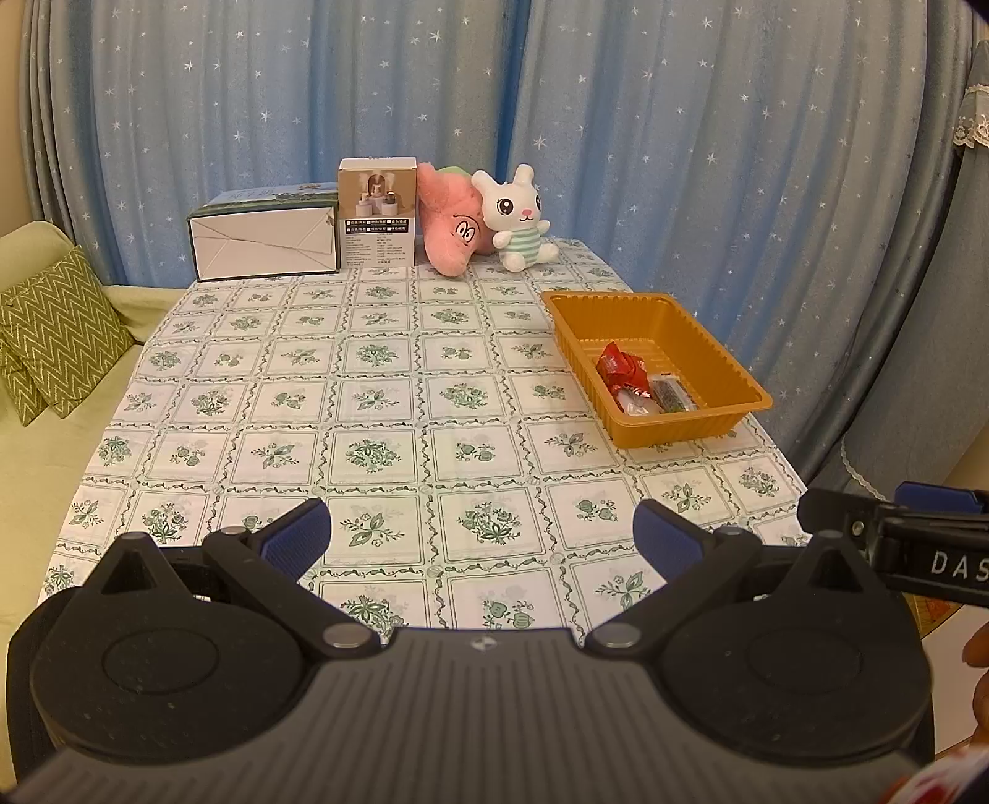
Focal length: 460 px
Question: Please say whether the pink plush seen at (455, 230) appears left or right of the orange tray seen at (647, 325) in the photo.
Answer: left

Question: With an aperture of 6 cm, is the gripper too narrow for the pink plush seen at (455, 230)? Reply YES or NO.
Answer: YES

